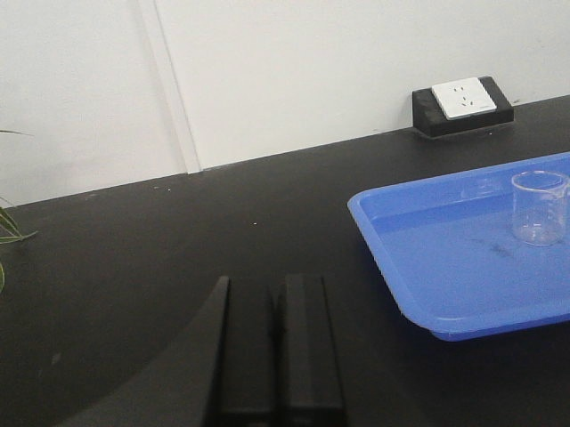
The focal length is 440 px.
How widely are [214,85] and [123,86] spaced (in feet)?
0.530

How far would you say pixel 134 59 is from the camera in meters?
0.774

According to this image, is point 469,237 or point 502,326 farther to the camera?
point 469,237

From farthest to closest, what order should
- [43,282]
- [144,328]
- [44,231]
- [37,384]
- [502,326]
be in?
[44,231]
[43,282]
[144,328]
[37,384]
[502,326]

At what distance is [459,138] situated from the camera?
29.05 inches

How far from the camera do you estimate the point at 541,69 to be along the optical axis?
0.825 metres

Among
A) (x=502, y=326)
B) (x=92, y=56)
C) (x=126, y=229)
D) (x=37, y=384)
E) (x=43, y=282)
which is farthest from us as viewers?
(x=92, y=56)

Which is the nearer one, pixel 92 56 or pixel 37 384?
pixel 37 384

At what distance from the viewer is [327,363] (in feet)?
0.264

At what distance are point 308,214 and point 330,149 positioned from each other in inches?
10.47

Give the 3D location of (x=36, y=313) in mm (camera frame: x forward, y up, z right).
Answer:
(477, -130, -262)

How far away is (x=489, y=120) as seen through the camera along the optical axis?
2.491 feet

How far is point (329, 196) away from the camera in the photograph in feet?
2.038

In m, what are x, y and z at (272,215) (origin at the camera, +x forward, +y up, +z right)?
(0.596, -0.030, -0.006)

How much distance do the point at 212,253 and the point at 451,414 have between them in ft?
1.053

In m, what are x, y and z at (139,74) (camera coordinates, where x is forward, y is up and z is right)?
(0.784, 0.213, -0.246)

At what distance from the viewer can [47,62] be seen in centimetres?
76.6

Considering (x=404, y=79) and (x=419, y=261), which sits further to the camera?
(x=404, y=79)

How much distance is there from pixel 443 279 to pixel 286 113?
50.5 centimetres

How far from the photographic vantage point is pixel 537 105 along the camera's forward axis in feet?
2.679

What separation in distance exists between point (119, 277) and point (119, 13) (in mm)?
473

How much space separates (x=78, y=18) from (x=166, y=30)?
146 millimetres

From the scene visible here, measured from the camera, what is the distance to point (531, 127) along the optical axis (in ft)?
2.361
